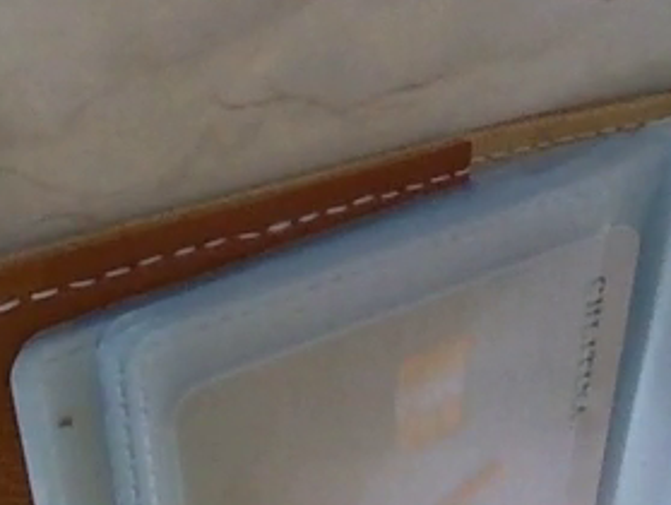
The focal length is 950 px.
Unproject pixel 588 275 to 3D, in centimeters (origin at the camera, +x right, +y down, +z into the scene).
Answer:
(2.6, 0.3, 10.1)

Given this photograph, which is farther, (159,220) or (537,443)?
(537,443)

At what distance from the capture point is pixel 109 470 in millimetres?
77

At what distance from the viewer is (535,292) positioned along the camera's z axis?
0.317 ft

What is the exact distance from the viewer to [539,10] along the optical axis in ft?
0.306

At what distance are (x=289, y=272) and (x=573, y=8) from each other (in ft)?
0.133

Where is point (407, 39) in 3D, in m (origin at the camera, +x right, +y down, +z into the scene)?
(0.006, -0.019, 0.085)

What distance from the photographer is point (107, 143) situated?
0.235 feet

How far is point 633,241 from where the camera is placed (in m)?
0.104

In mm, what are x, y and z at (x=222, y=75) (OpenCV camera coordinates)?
(-9, -14, 75)

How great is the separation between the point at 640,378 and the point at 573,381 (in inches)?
0.51

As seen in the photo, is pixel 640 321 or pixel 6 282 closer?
pixel 6 282

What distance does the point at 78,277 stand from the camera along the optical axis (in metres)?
0.072

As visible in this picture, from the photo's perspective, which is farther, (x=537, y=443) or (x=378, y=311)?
(x=537, y=443)

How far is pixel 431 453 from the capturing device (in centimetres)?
9.6

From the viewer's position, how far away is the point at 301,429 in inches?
3.29

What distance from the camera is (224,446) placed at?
79mm

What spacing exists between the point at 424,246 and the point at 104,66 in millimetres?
33

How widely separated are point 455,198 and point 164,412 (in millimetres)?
35

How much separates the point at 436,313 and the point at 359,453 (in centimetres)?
1.5
